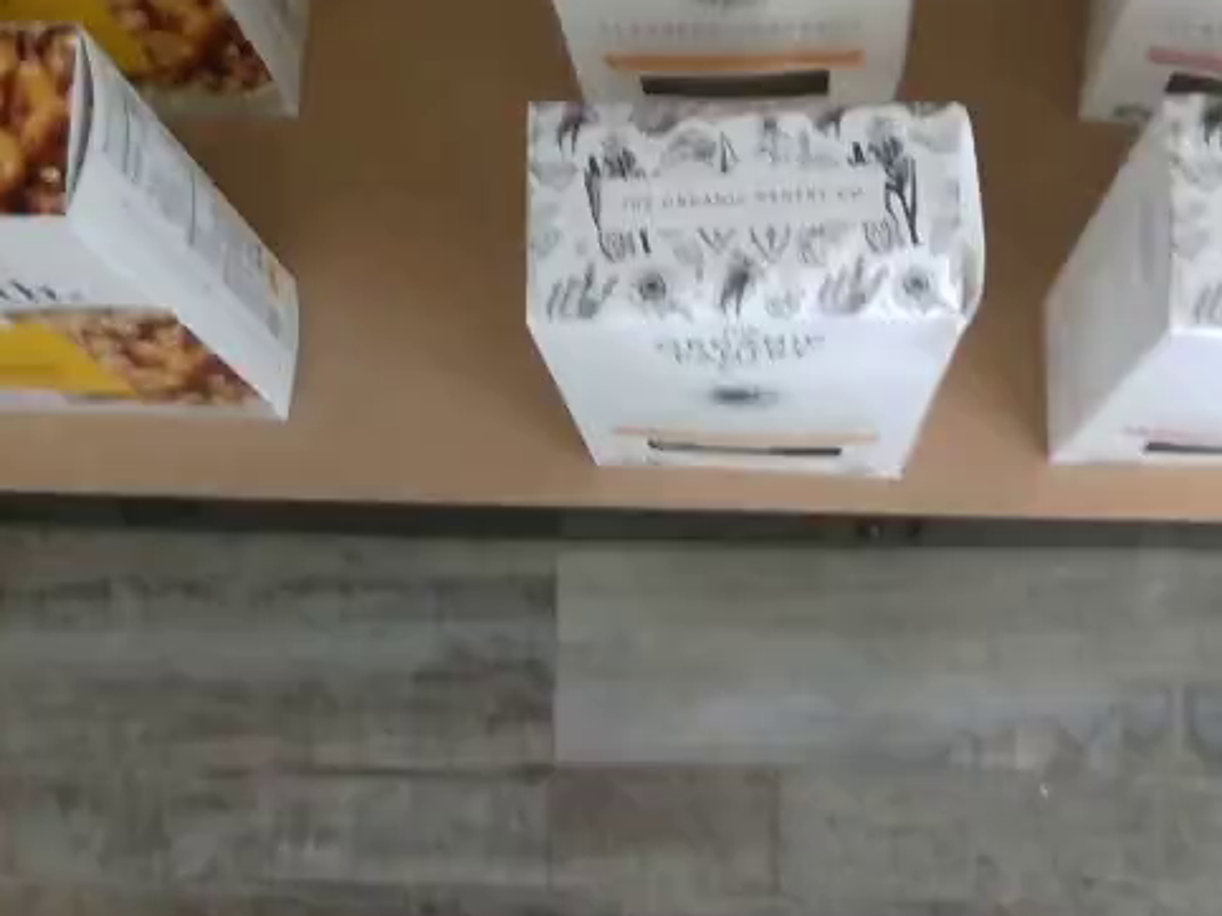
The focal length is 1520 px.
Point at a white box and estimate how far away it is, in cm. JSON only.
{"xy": [752, 287], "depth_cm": 41.3}
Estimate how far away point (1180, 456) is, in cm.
55.2
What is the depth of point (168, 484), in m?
0.616
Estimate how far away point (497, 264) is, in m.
0.616
